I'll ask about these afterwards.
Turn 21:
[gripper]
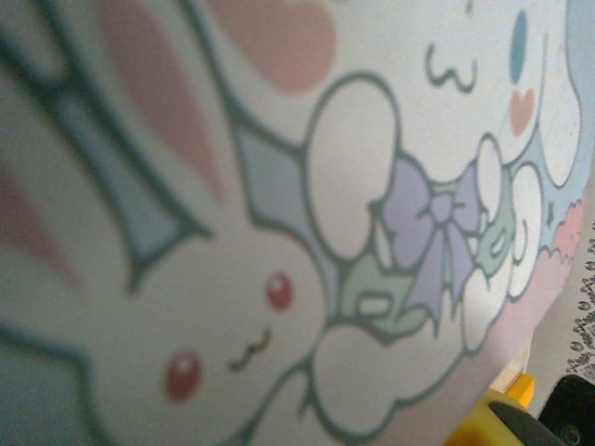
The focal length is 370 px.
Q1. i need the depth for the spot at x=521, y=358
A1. It's roughly 46.2 centimetres from the lens.

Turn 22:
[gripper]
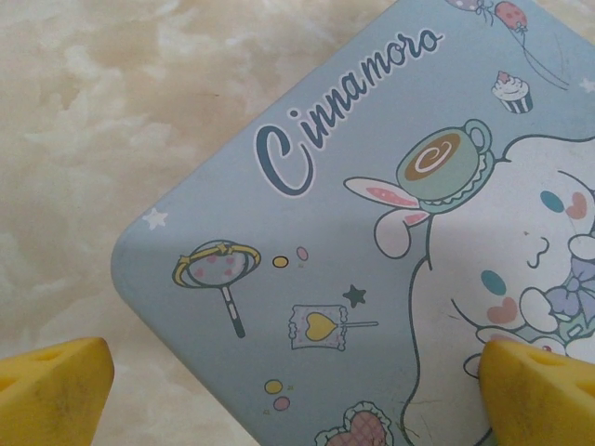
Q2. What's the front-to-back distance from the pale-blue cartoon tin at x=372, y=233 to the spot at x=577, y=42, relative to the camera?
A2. Around 2.2 centimetres, I think.

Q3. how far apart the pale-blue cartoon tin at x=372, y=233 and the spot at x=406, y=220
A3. Roughly 1.0 centimetres in a straight line.

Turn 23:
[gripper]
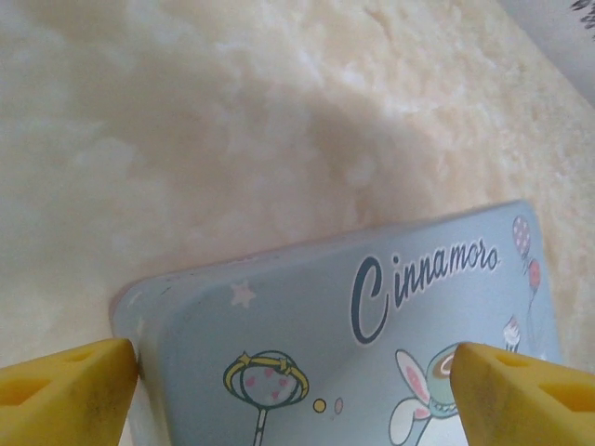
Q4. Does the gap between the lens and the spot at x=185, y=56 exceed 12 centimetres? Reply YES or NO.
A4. YES.

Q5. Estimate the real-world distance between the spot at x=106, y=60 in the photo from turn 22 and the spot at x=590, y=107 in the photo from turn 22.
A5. Looks like 22.0 centimetres.

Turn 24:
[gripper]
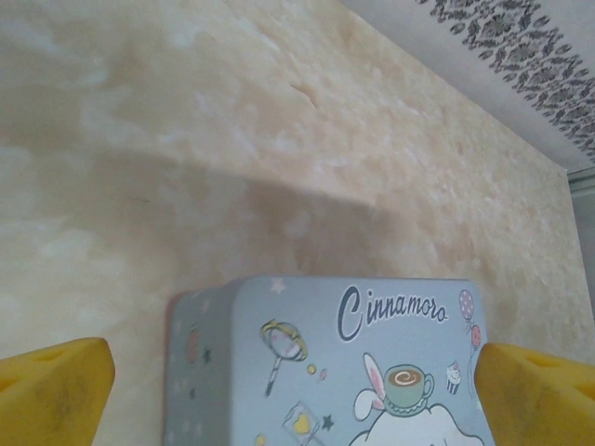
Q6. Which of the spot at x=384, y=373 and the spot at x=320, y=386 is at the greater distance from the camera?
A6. It would be the spot at x=384, y=373.

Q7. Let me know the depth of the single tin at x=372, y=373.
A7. Looks like 15.9 centimetres.

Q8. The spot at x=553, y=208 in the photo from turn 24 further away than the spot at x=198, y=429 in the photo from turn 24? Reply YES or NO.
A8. YES.

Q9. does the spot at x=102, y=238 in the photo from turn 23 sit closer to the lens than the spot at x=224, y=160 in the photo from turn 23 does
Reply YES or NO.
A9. YES.

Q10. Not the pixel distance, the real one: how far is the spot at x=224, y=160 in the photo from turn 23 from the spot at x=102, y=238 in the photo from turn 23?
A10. 6.0 centimetres or so.

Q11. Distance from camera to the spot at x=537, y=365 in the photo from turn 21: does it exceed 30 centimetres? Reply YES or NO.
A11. YES.

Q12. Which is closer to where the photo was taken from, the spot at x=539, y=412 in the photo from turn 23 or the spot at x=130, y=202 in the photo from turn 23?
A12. The spot at x=539, y=412 in the photo from turn 23 sits closer.

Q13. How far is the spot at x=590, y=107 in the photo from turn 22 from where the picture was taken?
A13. That's 11.4 centimetres.

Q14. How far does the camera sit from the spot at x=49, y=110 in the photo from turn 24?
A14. 17.2 centimetres, roughly.

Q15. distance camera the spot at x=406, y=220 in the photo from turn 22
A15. Approximately 10.1 centimetres.

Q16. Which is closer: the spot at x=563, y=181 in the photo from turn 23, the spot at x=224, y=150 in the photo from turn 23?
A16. The spot at x=224, y=150 in the photo from turn 23 is closer.

